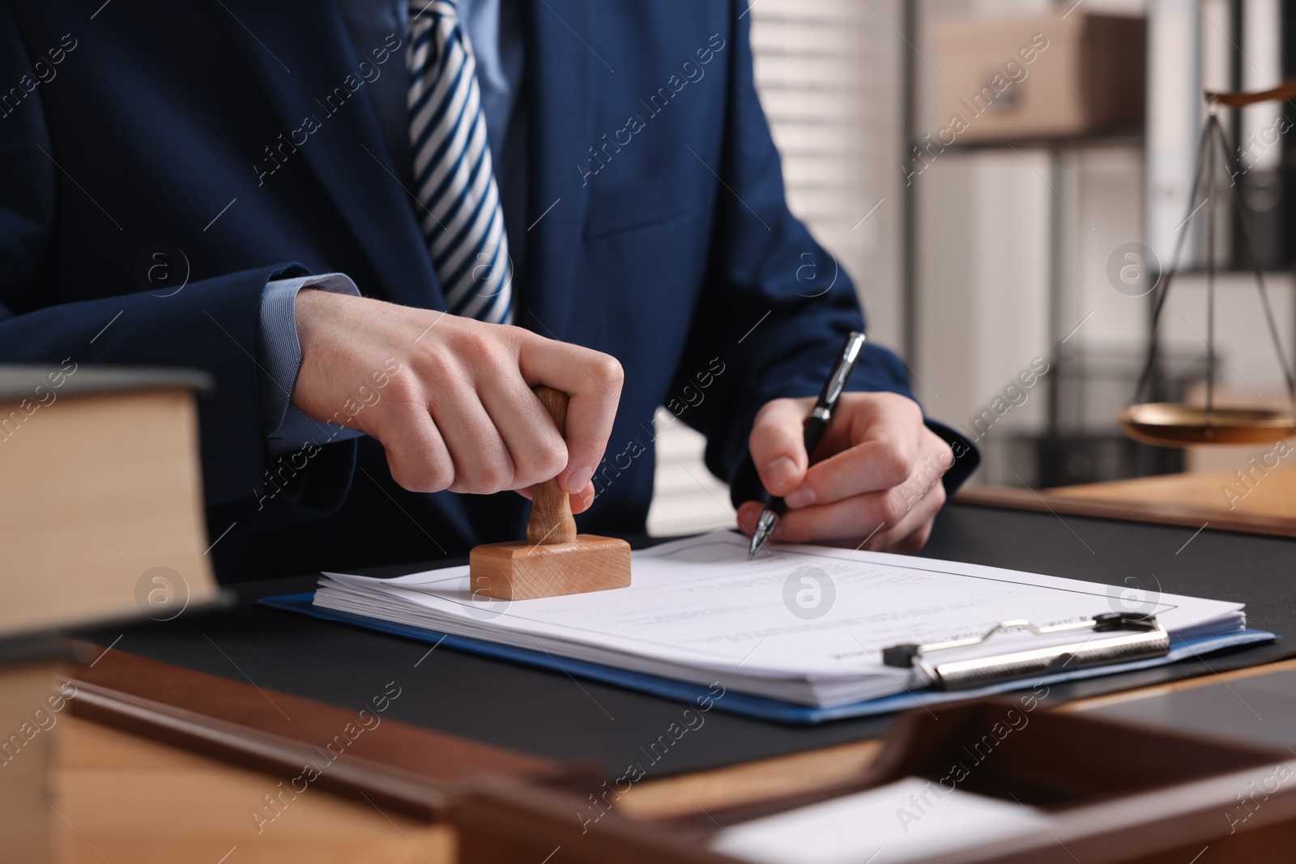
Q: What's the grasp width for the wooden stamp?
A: 5.8 cm
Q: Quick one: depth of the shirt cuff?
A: 75.7 cm
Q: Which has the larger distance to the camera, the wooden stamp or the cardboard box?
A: The cardboard box
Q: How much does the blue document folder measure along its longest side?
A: 31.8 cm
